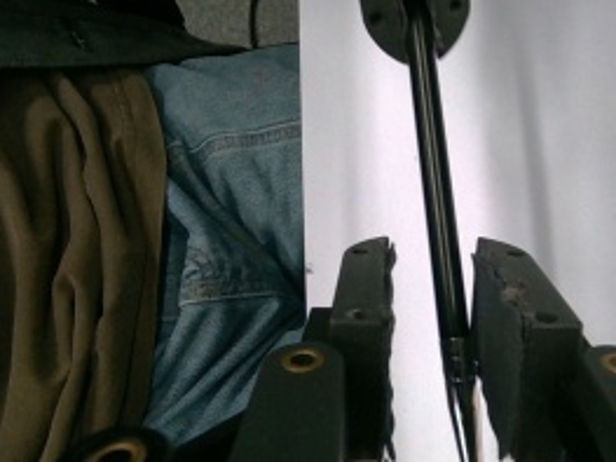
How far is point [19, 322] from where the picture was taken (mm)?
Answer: 248 mm.
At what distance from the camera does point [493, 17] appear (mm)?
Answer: 193 mm or so.
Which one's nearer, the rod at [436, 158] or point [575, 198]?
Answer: That's the rod at [436, 158].
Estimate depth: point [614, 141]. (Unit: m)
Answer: Close to 0.17 m.
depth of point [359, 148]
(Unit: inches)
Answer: 8 in from the camera.
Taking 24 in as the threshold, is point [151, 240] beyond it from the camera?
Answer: Nope
